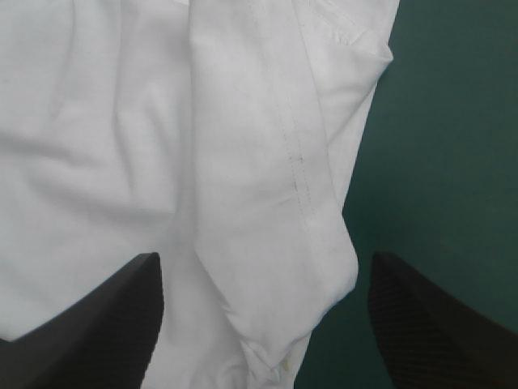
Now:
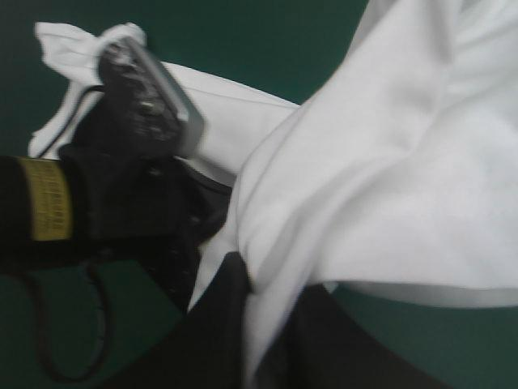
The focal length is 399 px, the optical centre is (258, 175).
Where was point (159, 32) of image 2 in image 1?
out of view
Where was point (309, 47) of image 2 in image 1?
out of view
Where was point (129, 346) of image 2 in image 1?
out of view
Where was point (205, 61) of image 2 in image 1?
out of view
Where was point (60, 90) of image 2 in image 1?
out of view
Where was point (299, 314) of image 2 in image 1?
on the gripper
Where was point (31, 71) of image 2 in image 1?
out of view
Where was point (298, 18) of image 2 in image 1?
out of view
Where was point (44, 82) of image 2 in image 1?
out of view
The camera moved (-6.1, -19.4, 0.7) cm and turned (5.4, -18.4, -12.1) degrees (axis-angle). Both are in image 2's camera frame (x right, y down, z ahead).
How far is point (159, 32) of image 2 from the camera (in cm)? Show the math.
Same point in image 1: out of view, so can't triangulate
Depth ≈ 39.7 cm
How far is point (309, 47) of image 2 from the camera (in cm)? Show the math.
Same point in image 1: out of view, so can't triangulate
Depth ≈ 31.9 cm
